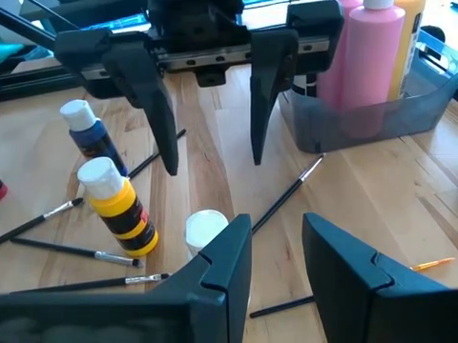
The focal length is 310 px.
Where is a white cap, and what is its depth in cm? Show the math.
Pixel: (77, 113)
Edge pixels: (70, 101), (87, 128)
Size in the image = √((87 − 70)² + (128 − 101)²) = 32 px
Actual size ≈ 3.1 cm
Depth = focal length × actual size ÷ size in the image = 310 × 3.1 ÷ 32 = 30.0 cm
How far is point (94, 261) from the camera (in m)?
0.288
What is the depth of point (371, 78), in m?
0.314
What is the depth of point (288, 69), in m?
0.206
